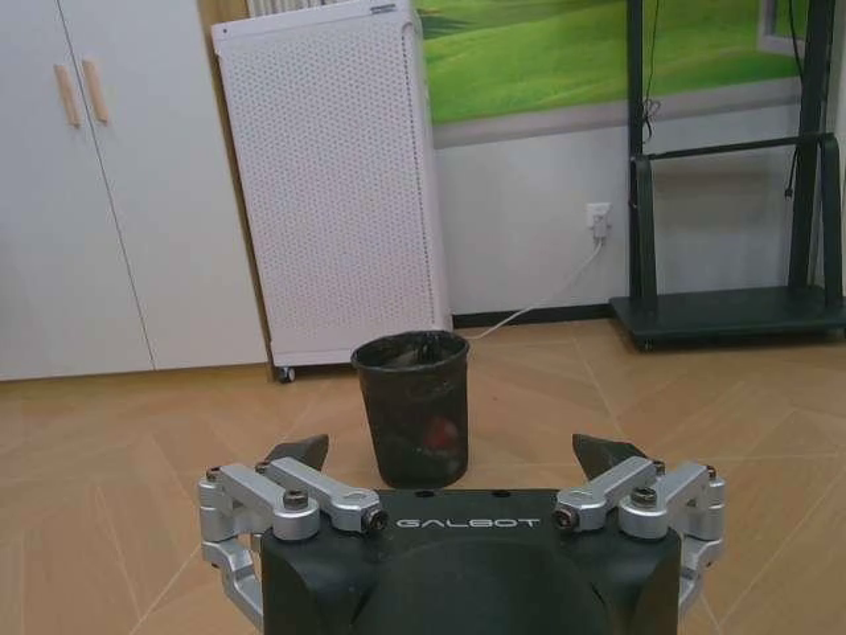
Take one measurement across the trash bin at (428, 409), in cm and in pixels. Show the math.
Physical span ~ 19.5 cm
Opposite edges: (366, 409), (467, 409)
Span in the image = 467 - 366 = 101 px
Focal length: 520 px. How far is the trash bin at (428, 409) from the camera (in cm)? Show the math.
Depth = focal length * physical span / span in the image = 520 * 19.5 / 101 = 100.4 cm
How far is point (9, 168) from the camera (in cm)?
157.9
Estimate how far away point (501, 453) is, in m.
1.125
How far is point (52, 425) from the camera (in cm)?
154.4
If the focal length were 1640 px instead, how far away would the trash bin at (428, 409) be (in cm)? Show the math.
Depth = focal length * physical span / span in the image = 1640 * 19.5 / 101 = 316.6 cm
